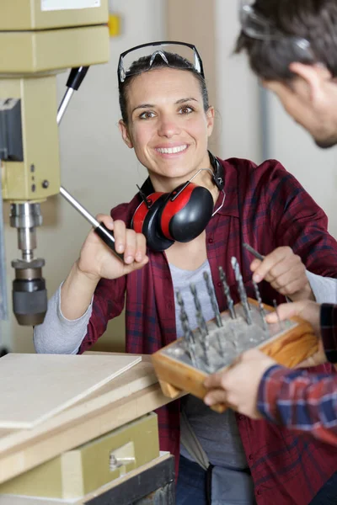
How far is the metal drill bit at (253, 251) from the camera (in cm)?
190.0
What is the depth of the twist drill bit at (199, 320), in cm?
181.4
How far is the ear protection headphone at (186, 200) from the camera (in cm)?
208.6
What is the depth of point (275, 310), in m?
1.822
